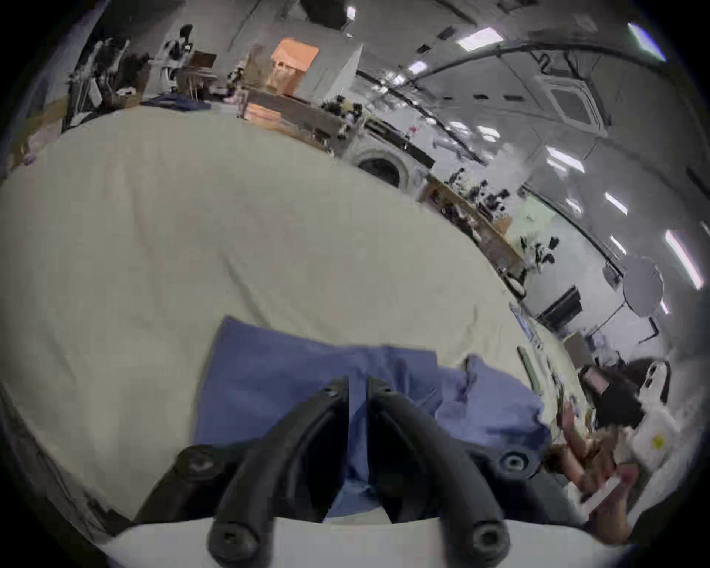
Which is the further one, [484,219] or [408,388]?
[484,219]

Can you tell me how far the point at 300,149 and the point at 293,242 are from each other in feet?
1.993

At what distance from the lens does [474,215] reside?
60.19 inches

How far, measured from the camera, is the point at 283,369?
153 millimetres

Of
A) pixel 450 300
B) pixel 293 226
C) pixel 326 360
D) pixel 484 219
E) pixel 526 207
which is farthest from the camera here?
pixel 526 207

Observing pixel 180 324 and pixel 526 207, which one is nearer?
pixel 180 324

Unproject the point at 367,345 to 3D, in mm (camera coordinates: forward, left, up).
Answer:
(216, -13, -64)

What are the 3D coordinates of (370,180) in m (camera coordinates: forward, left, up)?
(0.814, -0.063, 0.437)

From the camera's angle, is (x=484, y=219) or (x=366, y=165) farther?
(x=484, y=219)

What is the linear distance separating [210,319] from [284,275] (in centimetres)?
9.6

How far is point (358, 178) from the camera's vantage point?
2.366ft

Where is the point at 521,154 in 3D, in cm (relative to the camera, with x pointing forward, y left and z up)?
(421.8, -498.9, 391.9)

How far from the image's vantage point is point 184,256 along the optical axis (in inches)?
6.46

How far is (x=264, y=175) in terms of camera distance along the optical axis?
0.361 metres

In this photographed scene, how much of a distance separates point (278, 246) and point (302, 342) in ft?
0.432

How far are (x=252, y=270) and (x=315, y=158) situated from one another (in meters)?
0.625

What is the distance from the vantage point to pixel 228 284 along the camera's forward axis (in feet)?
0.578

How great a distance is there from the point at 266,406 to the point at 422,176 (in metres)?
1.577

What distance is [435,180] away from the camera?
1339 mm

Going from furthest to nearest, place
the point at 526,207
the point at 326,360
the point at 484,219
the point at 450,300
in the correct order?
1. the point at 526,207
2. the point at 484,219
3. the point at 450,300
4. the point at 326,360

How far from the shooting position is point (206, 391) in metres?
0.110

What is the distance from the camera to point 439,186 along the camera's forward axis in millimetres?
1376

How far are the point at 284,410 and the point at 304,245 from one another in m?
0.208
